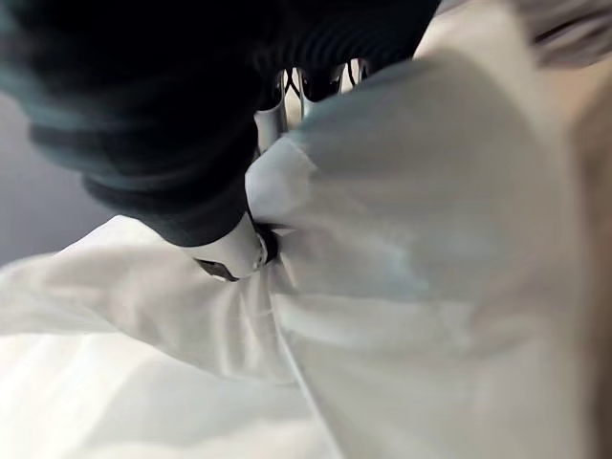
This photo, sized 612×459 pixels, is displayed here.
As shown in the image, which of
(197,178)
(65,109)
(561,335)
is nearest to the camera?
(65,109)

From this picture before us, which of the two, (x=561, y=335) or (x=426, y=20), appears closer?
(x=426, y=20)

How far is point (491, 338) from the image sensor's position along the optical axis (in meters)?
0.128

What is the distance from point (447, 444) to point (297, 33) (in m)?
0.154

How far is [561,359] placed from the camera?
115 mm

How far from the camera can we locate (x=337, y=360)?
142 millimetres

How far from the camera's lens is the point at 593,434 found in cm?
11.7

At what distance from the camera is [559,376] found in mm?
113

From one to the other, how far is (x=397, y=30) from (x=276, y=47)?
0.038 m

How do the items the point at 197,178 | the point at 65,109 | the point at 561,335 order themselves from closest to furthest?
the point at 65,109 < the point at 197,178 < the point at 561,335

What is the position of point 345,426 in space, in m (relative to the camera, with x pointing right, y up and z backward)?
(0.026, -0.087, -0.145)

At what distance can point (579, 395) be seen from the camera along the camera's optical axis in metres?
0.108

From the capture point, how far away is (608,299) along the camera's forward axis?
122 millimetres

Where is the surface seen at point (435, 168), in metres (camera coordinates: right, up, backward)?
(0.063, 0.033, -0.132)

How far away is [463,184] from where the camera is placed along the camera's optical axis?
5.32 inches

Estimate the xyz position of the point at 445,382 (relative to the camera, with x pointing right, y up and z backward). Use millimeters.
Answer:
(66, -60, -130)

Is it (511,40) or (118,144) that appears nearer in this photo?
(118,144)

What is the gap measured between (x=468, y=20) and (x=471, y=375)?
0.568 feet

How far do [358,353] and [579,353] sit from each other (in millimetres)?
83

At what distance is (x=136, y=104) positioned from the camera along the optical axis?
0.184ft

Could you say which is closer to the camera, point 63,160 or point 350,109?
point 63,160

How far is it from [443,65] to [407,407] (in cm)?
15.0

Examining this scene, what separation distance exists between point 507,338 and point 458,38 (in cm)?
13.9
